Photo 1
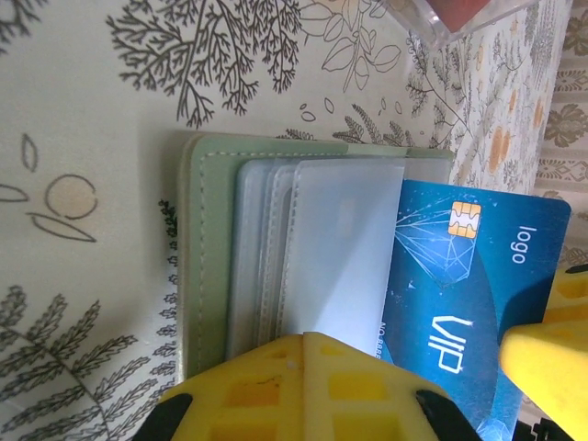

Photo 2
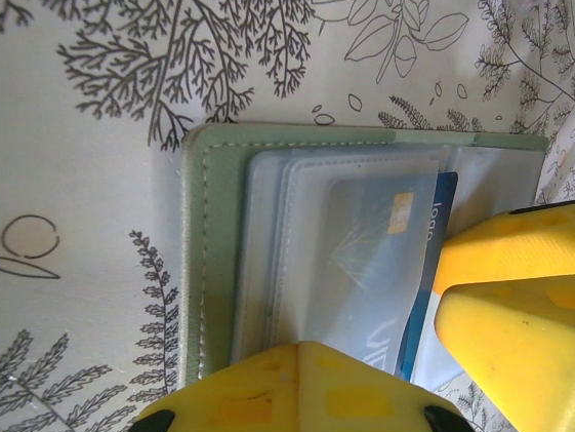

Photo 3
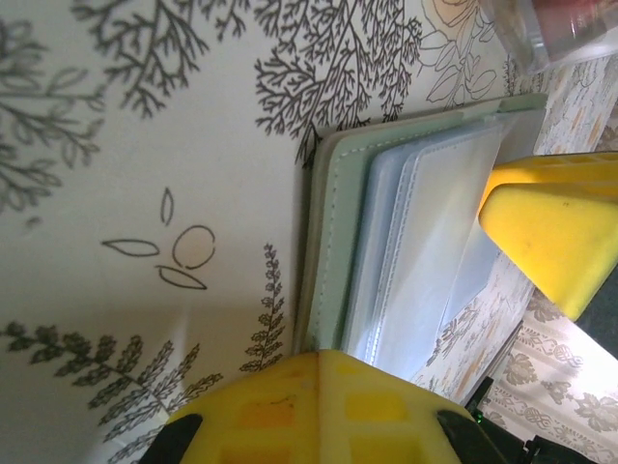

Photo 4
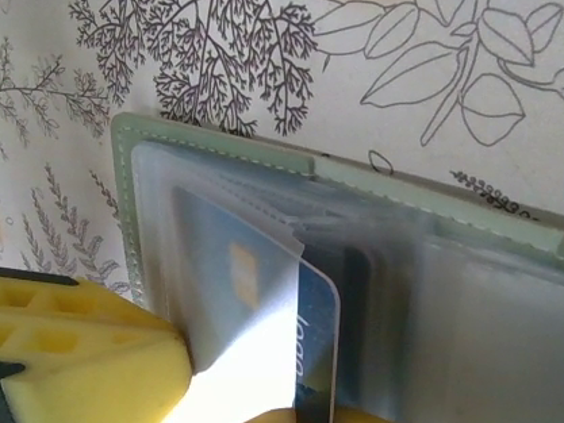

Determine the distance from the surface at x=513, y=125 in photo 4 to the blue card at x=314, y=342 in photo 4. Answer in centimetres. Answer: 5 cm
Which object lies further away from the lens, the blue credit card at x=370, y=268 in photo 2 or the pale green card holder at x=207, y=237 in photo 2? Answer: the blue credit card
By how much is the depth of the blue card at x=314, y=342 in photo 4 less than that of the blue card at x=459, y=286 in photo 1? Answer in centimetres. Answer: 3 cm
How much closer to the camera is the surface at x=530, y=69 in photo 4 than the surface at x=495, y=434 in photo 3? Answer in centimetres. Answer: 37 cm
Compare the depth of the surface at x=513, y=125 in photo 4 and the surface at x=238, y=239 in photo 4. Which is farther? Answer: the surface at x=238, y=239 in photo 4
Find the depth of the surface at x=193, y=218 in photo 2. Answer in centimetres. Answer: 8 cm
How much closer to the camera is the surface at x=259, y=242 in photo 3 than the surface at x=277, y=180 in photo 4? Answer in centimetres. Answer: 4 cm
